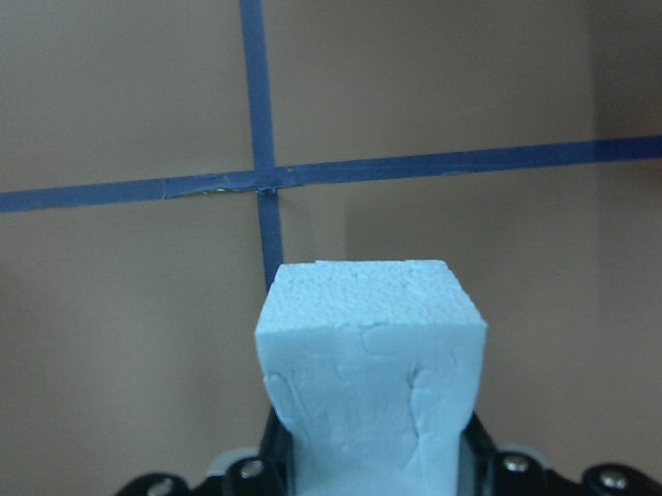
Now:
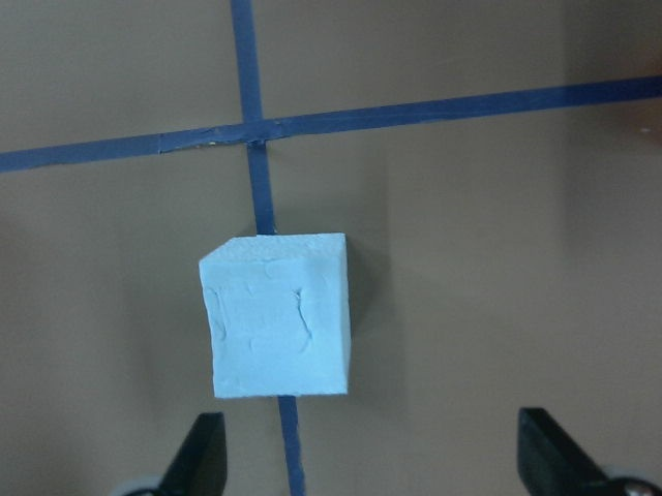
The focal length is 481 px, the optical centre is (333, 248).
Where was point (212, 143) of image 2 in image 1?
[220, 189]
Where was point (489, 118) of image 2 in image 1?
[516, 171]
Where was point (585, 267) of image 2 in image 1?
[617, 331]
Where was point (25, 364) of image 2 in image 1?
[7, 420]
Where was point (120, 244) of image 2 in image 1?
[117, 294]
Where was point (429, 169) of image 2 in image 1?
[451, 224]
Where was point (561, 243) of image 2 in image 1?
[591, 305]
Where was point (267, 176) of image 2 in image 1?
[277, 226]
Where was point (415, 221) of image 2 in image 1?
hidden
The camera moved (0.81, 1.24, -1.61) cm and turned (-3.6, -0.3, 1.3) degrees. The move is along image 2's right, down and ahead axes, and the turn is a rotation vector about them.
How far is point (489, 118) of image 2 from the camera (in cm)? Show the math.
Match in image 1: (516, 171)
Lens distortion: small
Without the rotation = (516, 171) rotated by (3.6, 0.3, -1.3) degrees = (519, 135)
Disparity in x = 519 - 489 = 30 px
Pixels from centre = 519 - 333 = 186 px
Depth = (focal length · move right - pixels from centre · move ahead) / disparity = (481 · 0.81 - 186 · (-1.61)) / 30 = (389.61 - (-299.46)) / 30 = 689.07 / 30 = 23.0 cm
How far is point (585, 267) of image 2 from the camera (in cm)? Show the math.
Match in image 1: (617, 331)
Lens distortion: small
Without the rotation = (617, 331) rotated by (3.6, 0.3, -1.3) degrees = (619, 294)
Disparity in x = 619 - 585 = 34 px
Pixels from centre = 619 - 333 = 286 px
Depth = (focal length · move right - pixels from centre · move ahead) / disparity = (481 · 0.81 - 286 · (-1.61)) / 34 = (389.61 - (-460.46)) / 34 = 850.07 / 34 = 25.0 cm
